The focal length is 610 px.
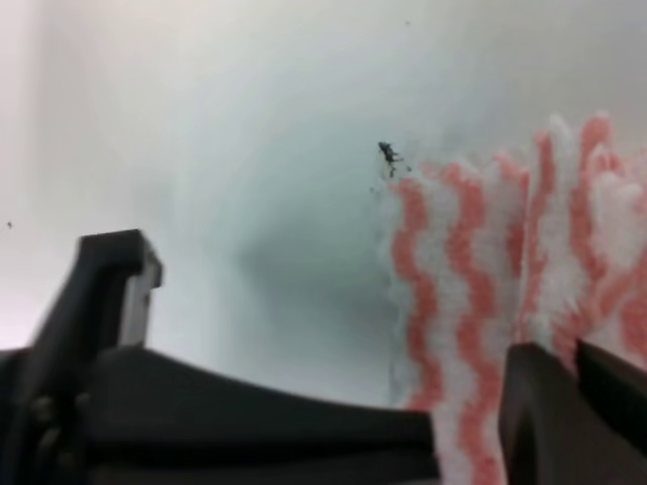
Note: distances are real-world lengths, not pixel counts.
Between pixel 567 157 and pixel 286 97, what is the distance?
0.084 m

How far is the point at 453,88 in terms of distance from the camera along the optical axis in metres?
0.155

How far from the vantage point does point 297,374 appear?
187 mm

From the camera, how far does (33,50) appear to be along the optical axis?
24.1 centimetres

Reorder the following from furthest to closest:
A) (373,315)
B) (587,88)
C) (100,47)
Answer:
(100,47) → (373,315) → (587,88)

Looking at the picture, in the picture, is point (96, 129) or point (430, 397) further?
point (96, 129)

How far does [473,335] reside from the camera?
0.146 m

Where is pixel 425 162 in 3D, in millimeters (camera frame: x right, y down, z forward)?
(29, -26, 159)

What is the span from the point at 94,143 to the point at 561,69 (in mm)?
161

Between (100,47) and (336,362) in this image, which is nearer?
(336,362)

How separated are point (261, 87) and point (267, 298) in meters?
0.064

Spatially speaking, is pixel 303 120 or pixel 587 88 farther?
pixel 303 120

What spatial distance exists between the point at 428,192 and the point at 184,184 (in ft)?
0.295

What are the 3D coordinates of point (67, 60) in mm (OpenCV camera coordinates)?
(-91, -75, 231)

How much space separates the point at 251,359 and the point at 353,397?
0.037 meters

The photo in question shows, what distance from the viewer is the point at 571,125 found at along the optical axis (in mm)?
139

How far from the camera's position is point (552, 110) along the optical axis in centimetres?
14.3

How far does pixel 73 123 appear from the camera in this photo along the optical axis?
0.762 ft

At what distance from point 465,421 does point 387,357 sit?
0.029 meters

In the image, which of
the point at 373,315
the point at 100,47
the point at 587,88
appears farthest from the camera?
the point at 100,47

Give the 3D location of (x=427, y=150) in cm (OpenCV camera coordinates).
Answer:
(3.0, -2.9, 16.0)

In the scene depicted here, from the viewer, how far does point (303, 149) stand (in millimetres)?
179

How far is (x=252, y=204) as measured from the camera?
191 millimetres
